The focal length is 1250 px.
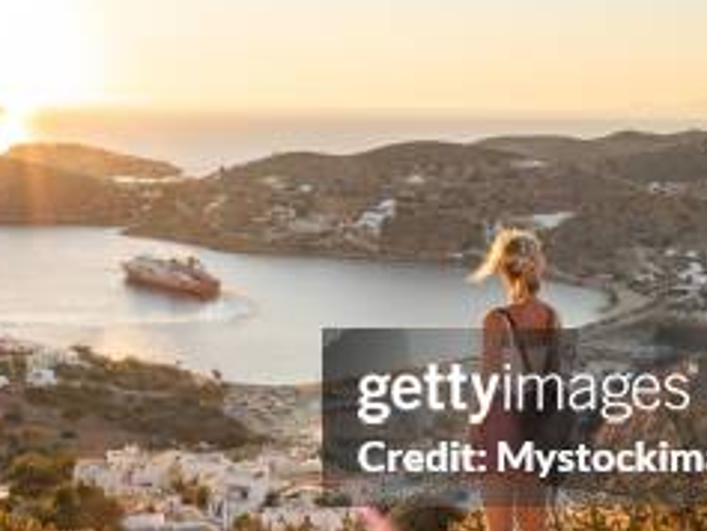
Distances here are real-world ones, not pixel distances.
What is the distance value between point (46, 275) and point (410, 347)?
199 feet

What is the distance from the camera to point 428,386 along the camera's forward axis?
5912 mm

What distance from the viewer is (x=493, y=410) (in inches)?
159

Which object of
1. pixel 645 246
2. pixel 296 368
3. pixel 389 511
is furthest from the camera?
pixel 645 246

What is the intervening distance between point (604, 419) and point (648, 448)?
38cm

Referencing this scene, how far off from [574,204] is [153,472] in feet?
163

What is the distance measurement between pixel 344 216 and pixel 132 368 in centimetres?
3622

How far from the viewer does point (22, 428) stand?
3560 cm

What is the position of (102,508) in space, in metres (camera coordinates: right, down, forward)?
(-4.65, 4.52, 22.96)

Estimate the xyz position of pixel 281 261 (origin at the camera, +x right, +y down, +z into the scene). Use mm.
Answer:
(-4341, -258, 74978)

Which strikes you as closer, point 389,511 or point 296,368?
point 389,511

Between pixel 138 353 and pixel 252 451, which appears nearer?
pixel 252 451

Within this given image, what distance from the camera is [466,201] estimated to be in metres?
77.9

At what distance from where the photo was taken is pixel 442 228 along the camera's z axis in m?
73.8

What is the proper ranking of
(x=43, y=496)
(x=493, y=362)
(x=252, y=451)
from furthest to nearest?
(x=252, y=451), (x=43, y=496), (x=493, y=362)

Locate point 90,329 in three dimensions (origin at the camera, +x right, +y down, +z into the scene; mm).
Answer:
(-11964, 2967, 56174)

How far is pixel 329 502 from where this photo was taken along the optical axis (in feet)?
76.8

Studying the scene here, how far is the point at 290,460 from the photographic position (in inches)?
1235

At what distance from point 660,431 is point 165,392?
36.3 metres

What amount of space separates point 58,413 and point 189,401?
4908mm

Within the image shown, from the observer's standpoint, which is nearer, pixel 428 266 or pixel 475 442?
pixel 475 442

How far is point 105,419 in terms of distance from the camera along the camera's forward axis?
37.6 m

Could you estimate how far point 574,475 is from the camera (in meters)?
6.33
